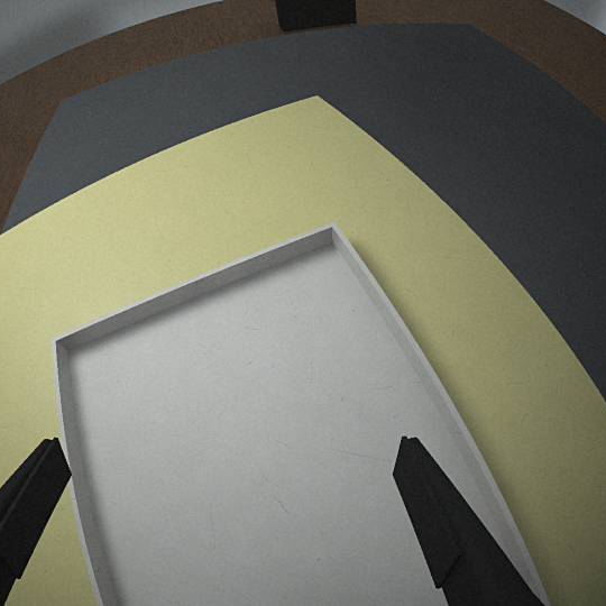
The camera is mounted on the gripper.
Compared with the jaws, the tray seen at <260, 439> is off to the right.
The along-axis distance from the fingertips to the tray seen at <260, 439> works out to 86 mm.
The forward distance from the fingertips along the gripper's pointing direction to the surface at <356, 136> is 294 mm.
For alignment with the surface at <356, 136>, the direction of travel is right.
To line the gripper up with the surface at <70, 585> in its own frame, it must move 142 mm down.
The surface at <70, 585> lies to the gripper's left.
From the end effector fingertips to the surface at <233, 444> it is 108 mm.
